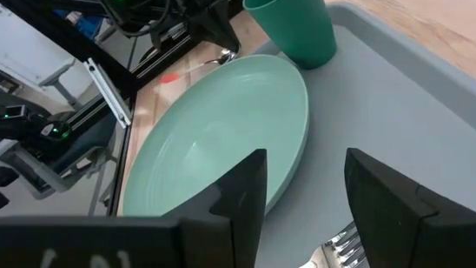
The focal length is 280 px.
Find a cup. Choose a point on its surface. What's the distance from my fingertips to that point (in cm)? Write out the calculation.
Where the fingertips would meet: at (307, 162), depth ≈ 10.9 cm
Cup: at (285, 6), depth ≈ 26.7 cm
Ahead = object depth − fingertip depth = 26.7 − 10.9 = 15.8 cm
Right of the fingertips ≈ -0.6 cm
Down from the fingertips ≈ -12.1 cm
Distance = √(ahead² + right² + down²) = √(15.8² + (-0.6)² + (-12.1)²) = 19.9 cm
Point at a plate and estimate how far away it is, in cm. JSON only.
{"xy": [240, 114], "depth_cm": 35.9}
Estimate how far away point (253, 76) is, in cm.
36.8
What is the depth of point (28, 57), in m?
2.994
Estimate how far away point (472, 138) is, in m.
0.201
